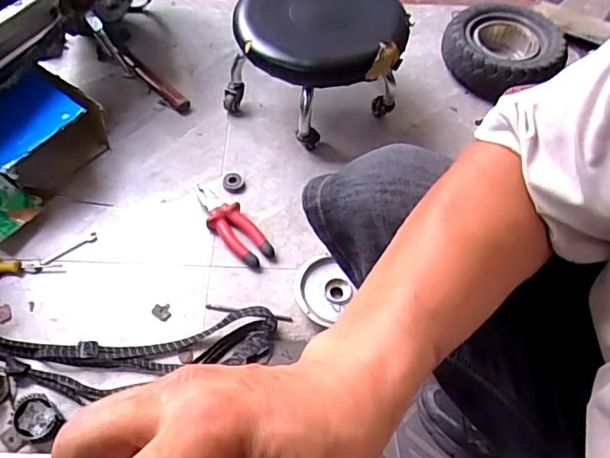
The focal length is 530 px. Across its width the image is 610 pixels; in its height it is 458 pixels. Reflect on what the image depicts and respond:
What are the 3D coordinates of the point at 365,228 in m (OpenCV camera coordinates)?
(0.050, 0.000, 0.443)

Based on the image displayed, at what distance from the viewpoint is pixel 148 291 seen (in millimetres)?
849

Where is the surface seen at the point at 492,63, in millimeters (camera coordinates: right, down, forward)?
(390, -347, 1125)

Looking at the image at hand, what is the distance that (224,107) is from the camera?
1.090 metres

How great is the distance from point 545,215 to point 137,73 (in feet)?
3.301

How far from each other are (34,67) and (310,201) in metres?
0.731

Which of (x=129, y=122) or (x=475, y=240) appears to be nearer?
(x=475, y=240)

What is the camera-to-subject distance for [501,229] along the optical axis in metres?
0.329

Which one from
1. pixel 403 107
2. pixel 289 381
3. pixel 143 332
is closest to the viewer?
pixel 289 381

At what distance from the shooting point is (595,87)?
312 mm

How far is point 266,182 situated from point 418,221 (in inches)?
26.62

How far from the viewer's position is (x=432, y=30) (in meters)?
1.318

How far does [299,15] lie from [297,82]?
15.5 centimetres

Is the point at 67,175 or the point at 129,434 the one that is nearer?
the point at 129,434

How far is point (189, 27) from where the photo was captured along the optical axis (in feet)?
4.233

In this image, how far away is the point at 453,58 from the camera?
45.99 inches

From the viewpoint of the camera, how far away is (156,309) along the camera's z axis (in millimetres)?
833

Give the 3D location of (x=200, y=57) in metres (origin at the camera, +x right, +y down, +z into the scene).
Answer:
(-0.245, -0.400, 1.222)

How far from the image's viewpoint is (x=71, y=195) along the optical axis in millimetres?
942

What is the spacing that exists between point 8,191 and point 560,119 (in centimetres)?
86.3

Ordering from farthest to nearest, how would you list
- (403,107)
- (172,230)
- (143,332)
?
1. (403,107)
2. (172,230)
3. (143,332)

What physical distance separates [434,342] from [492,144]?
149 mm

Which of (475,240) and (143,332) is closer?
(475,240)
